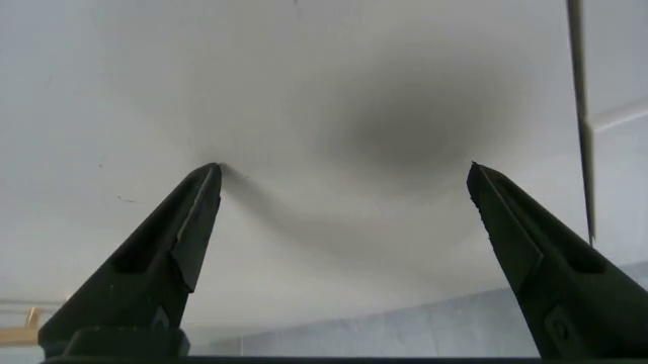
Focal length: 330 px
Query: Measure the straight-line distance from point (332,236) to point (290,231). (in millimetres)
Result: 27 mm
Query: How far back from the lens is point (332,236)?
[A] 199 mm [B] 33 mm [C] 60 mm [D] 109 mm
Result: [A] 199 mm
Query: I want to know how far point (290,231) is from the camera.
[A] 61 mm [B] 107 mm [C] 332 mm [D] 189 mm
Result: [D] 189 mm
